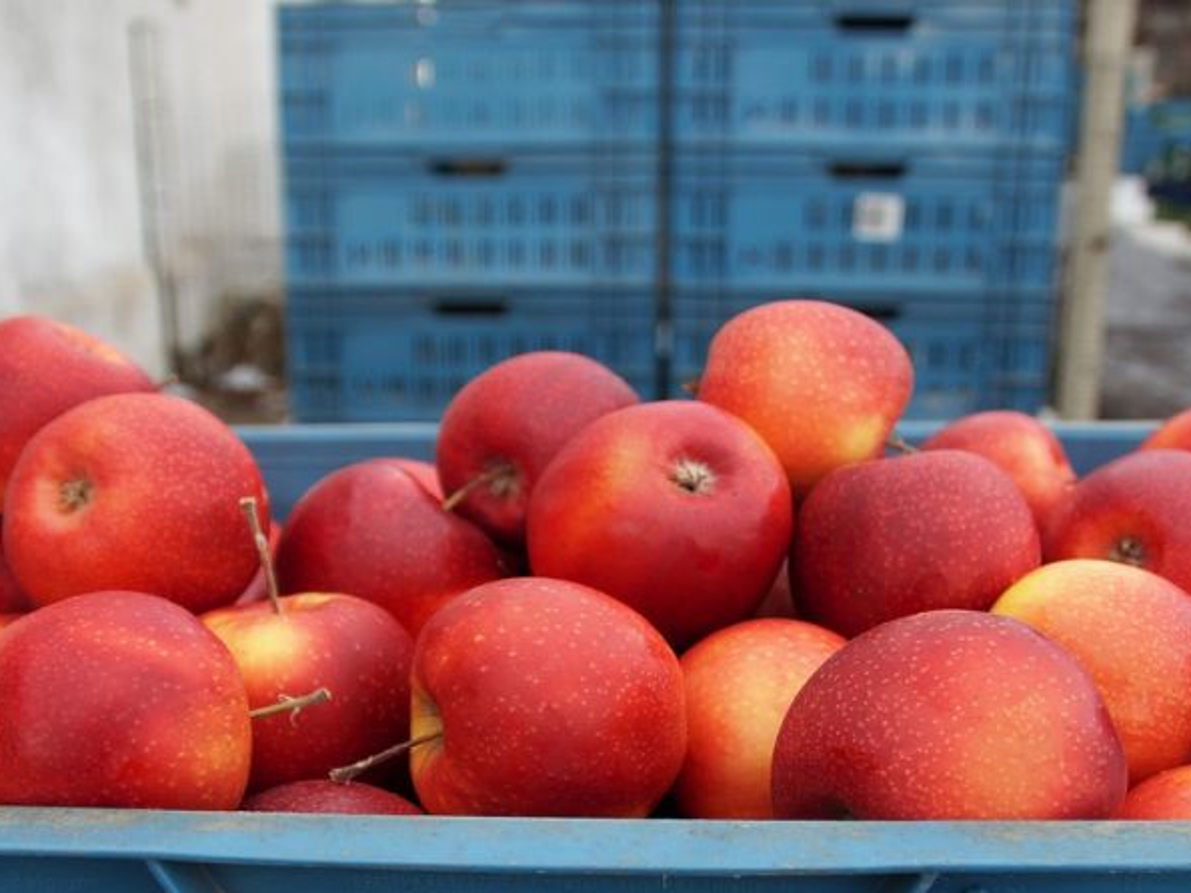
Pick the farther one: the red apple at (947,727) or the metal pole at (153,183).
The metal pole.
Estimate depth: the apple stem at (263,551).
0.52 meters.
i need the depth for pixel (851,355)
0.60 meters.
please estimate depth for pixel (805,537)
0.57 meters.
Along the viewing direction, how far away is pixel (455,223)?
1.26 meters.
distance from the metal pole at (153,183) to the apple stem at (263,551)?
1.65 meters.
If I'm looking through this camera, how far away is pixel (719,291)?
1.25 meters.
